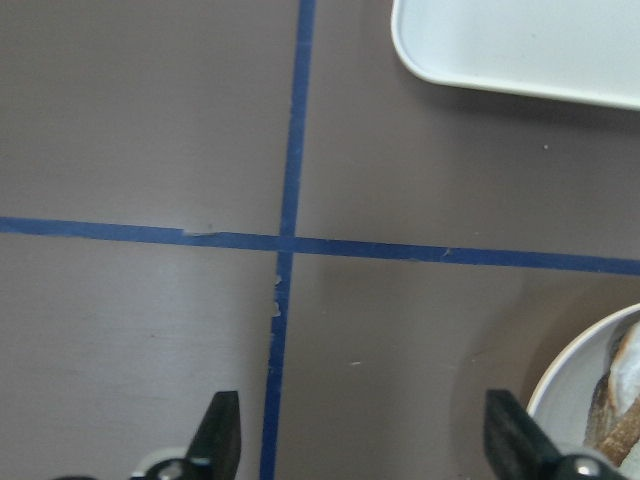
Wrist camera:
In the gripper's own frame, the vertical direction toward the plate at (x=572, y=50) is up.
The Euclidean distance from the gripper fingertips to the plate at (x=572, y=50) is 24.8 centimetres.
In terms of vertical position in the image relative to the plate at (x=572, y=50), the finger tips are further down.
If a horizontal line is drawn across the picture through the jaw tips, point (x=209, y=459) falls below it.
